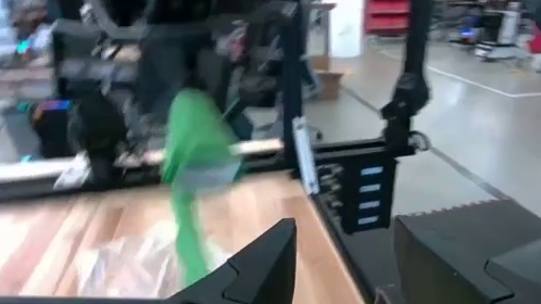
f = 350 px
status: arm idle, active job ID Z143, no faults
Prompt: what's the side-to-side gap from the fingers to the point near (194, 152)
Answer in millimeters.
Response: left: 76 mm

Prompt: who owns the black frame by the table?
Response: Can't tell from the photo

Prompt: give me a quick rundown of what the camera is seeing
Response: A blurry green item stands out over a light wooden tabletop, with some crumpled clear plastic on the table and dark gripper parts at the bottom edge. Behind it are black frame posts, cluttered equipment and a pale floor in what looks like a workshop or lab. There's also something red in the background near the top.

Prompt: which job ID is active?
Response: Z143

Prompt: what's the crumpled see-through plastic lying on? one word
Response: Table

